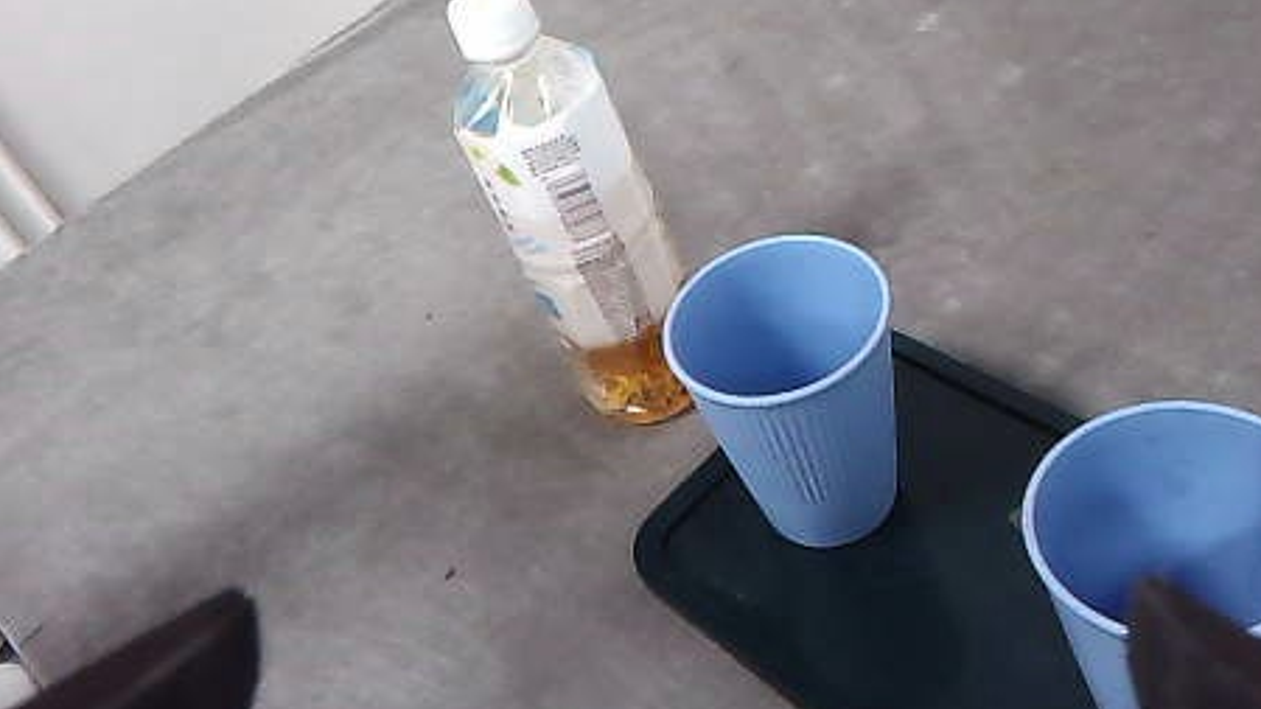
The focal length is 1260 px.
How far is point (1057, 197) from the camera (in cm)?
60.5
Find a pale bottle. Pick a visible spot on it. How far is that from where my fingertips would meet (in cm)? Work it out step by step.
Where the fingertips would meet: pixel (702, 624), depth ≈ 12.3 cm
Pale bottle: pixel (564, 214), depth ≈ 48.6 cm
Forward = object depth − fingertip depth = 48.6 − 12.3 = 36.3 cm
Right of the fingertips ≈ -5.0 cm
Down from the fingertips ≈ -7.1 cm
Total distance = √(forward² + right² + down²) = √(36.3² + (-5.0)² + (-7.1)²) = 37.3 cm
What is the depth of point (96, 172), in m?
1.455
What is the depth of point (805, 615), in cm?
48.1
